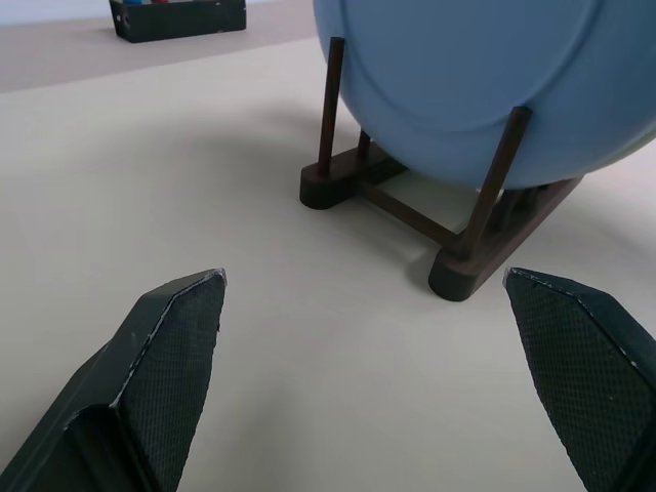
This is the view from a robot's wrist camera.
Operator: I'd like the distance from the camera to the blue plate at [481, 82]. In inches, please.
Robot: 6.9
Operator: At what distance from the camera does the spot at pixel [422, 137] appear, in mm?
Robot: 211
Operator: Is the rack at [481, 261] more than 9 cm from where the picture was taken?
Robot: Yep
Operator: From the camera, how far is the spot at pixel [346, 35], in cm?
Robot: 21.4
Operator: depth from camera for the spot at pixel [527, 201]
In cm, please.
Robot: 25.1
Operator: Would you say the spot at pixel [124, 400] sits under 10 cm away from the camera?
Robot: Yep
